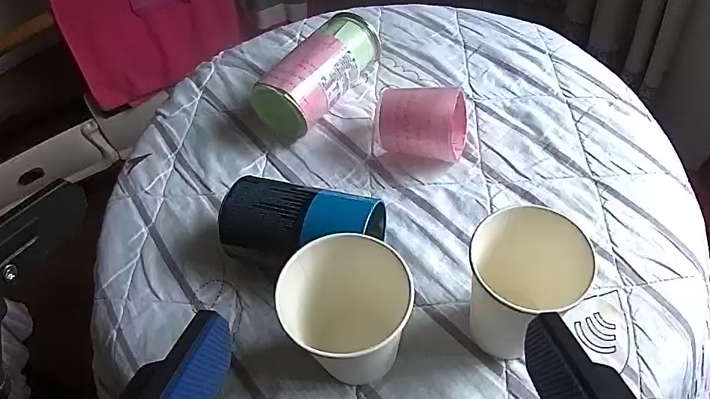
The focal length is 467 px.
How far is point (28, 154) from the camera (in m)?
1.107
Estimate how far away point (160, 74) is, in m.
1.114
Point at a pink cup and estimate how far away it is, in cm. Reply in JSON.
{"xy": [422, 124], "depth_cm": 36.4}
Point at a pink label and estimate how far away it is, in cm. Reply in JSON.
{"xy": [318, 76], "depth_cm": 39.9}
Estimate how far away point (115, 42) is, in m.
0.994
